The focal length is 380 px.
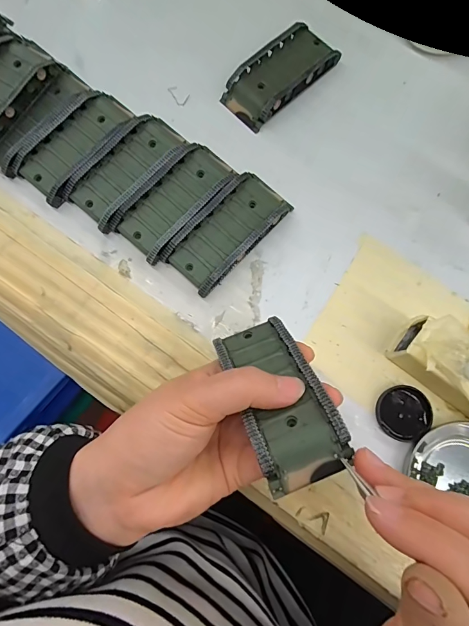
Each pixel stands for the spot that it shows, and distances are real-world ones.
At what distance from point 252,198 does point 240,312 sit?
3.31 inches

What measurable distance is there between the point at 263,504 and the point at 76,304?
184mm

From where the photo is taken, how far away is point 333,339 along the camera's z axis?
0.269 m

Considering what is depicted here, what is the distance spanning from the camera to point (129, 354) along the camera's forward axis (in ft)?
0.838

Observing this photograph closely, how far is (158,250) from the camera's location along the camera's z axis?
266mm

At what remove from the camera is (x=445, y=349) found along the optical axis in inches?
9.19

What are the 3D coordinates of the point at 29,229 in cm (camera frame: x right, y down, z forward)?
(-15.2, -6.2, 27.9)

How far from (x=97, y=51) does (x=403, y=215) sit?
29.1 centimetres

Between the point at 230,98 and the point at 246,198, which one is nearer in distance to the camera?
the point at 246,198

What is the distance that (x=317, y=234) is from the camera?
285 millimetres

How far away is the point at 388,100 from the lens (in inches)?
12.30

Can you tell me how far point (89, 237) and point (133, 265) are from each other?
0.041m

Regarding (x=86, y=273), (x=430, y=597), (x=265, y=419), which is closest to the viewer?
(x=430, y=597)

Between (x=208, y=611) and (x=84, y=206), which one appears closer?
(x=208, y=611)

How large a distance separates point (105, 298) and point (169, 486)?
0.137 metres

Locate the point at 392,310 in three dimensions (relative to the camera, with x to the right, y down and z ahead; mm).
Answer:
(115, -2, 273)

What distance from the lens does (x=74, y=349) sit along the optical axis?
0.260 m

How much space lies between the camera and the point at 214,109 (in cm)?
30.5

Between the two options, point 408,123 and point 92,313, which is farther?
point 408,123

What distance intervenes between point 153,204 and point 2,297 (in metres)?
0.126

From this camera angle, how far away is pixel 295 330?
26.9 centimetres

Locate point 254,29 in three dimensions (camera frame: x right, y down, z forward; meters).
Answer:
(0.016, -0.233, 0.308)

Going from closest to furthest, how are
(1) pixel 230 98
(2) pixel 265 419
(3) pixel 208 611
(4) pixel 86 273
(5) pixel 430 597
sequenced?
(5) pixel 430 597, (2) pixel 265 419, (3) pixel 208 611, (4) pixel 86 273, (1) pixel 230 98
